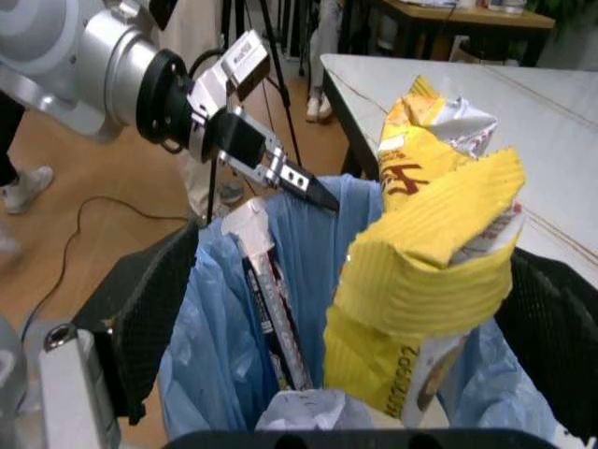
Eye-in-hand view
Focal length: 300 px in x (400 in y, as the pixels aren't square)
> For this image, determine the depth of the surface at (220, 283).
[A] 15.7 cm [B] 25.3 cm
B
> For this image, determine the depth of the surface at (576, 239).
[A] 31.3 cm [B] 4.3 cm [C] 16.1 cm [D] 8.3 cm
A
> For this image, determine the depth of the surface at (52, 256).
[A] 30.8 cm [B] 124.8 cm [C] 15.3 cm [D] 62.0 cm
B
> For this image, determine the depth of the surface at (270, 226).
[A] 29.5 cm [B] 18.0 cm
A
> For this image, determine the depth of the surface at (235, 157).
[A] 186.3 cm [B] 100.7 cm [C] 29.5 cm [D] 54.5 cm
C
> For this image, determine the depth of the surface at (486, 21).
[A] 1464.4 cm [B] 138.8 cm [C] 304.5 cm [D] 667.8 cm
B
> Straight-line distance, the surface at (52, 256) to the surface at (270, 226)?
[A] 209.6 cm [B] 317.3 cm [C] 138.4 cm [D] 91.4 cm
C
